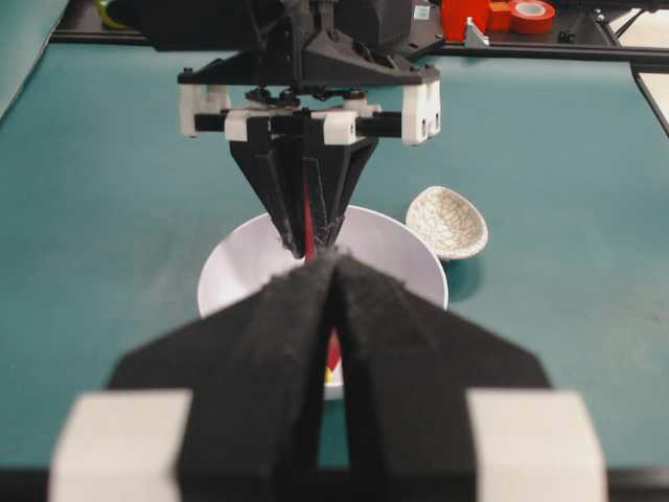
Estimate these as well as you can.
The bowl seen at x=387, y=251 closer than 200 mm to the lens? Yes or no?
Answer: no
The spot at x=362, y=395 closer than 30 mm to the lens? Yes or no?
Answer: no
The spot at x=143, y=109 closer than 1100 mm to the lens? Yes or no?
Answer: yes
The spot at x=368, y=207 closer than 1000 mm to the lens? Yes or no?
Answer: yes
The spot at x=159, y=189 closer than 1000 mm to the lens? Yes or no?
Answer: yes
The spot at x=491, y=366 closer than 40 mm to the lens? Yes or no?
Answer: no
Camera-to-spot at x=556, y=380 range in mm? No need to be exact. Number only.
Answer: 414
